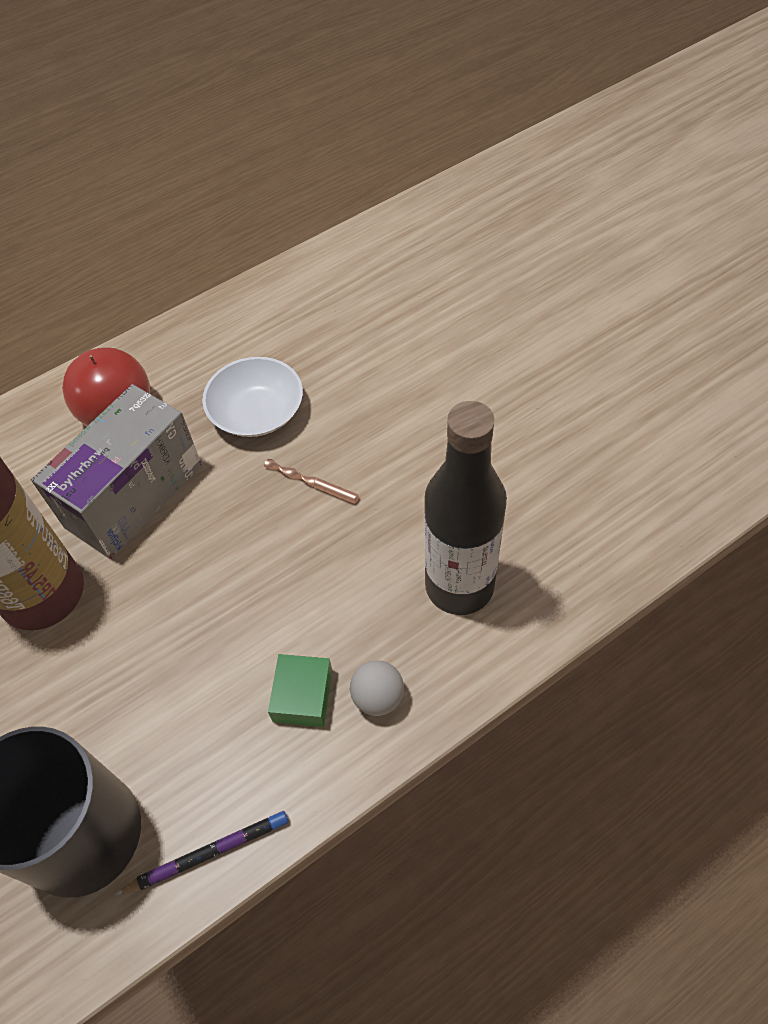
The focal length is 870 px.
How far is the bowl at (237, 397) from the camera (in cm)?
84.3
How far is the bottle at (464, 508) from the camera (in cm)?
62.0
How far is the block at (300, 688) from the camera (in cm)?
67.8
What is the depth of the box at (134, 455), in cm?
78.5
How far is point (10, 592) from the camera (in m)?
0.691
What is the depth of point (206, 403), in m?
0.841
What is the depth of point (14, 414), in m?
0.877
